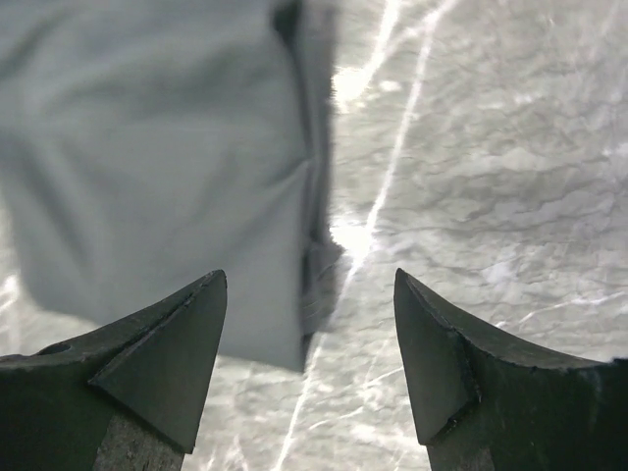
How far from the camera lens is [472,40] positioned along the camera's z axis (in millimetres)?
166

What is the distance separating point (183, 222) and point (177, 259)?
2.4 centimetres

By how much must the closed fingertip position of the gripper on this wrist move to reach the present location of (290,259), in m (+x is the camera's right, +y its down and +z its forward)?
(-0.011, -0.005, 0.054)

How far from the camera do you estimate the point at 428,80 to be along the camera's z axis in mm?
176

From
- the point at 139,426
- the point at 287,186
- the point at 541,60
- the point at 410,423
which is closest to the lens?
the point at 139,426

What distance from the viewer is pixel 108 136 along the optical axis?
21.5 cm

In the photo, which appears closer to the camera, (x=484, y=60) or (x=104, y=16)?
(x=484, y=60)

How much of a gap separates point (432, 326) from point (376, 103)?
0.126 metres

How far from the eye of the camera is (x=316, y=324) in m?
0.237

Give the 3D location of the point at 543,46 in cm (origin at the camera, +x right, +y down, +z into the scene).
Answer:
(9.3, -7.8, 16.0)

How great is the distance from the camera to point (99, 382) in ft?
0.216

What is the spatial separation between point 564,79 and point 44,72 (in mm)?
266

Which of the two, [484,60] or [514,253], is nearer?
[484,60]

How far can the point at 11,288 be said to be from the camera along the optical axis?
0.315 metres

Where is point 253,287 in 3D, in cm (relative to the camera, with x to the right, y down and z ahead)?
(-3.7, 3.0, 21.2)

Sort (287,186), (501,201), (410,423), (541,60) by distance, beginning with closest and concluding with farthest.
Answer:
(541,60) < (501,201) < (287,186) < (410,423)

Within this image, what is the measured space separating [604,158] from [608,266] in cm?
5.1

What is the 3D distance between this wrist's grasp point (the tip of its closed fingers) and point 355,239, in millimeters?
69

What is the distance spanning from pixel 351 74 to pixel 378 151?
0.129 feet

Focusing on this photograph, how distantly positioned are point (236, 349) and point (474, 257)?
140 mm

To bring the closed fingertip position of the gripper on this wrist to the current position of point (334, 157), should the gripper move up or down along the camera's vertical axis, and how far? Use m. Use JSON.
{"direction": "up", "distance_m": 0.058}

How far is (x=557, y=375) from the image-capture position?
0.146ft

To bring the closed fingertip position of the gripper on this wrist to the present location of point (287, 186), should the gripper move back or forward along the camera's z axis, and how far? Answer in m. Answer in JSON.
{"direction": "forward", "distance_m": 0.059}

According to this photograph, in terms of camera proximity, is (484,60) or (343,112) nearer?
(484,60)

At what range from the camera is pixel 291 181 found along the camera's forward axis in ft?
0.682

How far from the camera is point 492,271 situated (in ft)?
0.642

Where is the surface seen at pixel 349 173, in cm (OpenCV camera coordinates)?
(1.5, -3.1, 20.1)
